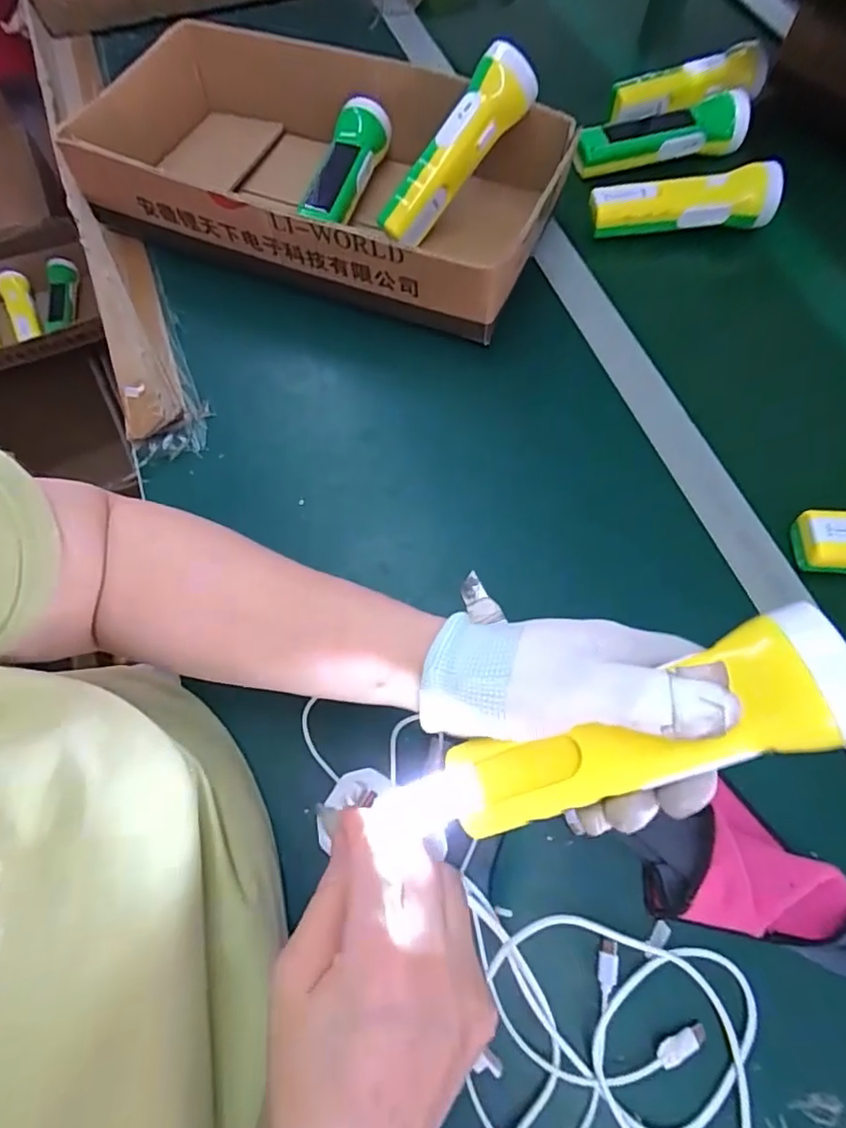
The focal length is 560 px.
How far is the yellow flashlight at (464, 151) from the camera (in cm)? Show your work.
Endpoints: (523, 56), (400, 245)
Actual span ~ 19.5 cm
Span in pixels = sqrt((523 - 400)**2 + (245 - 56)**2) = 225 px
Depth = focal length * actual span / span in pixels = 560 * 19.5 / 225 = 48.5 cm
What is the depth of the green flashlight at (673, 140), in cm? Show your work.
Endpoints: (574, 164), (751, 116)
Actual span ~ 18.9 cm
Span in pixels = sqrt((751 - 574)**2 + (164 - 116)**2) = 183 px
Depth = focal length * actual span / span in pixels = 560 * 18.9 / 183 = 57.8 cm
